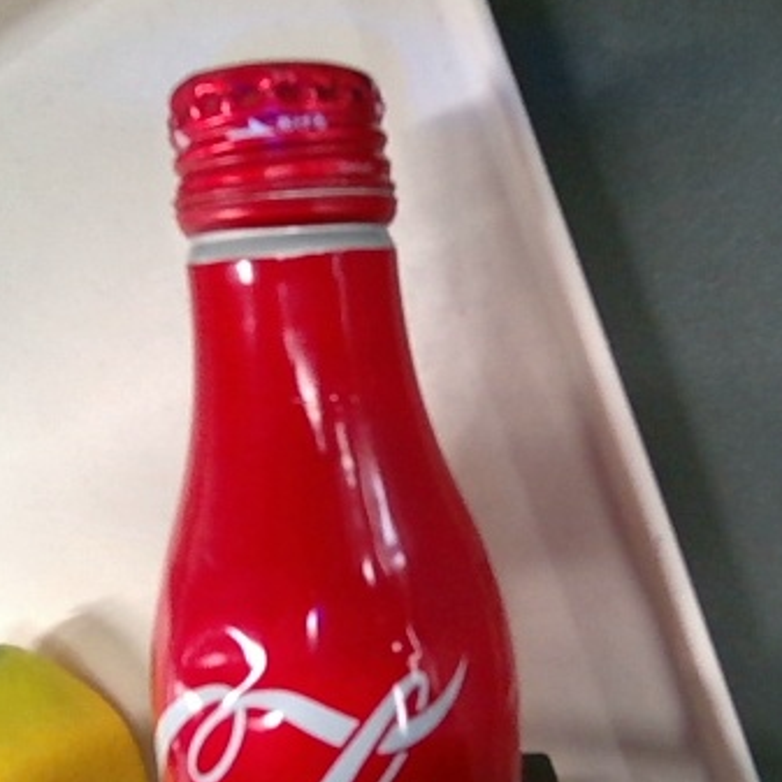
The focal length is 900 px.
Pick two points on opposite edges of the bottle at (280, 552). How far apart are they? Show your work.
True size ≈ 3.8 cm
Endpoints: (170, 552), (486, 552)
Size in the image = 486 - 170 = 316 px
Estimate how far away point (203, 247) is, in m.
0.10
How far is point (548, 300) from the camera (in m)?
0.16
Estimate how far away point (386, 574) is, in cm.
9.9
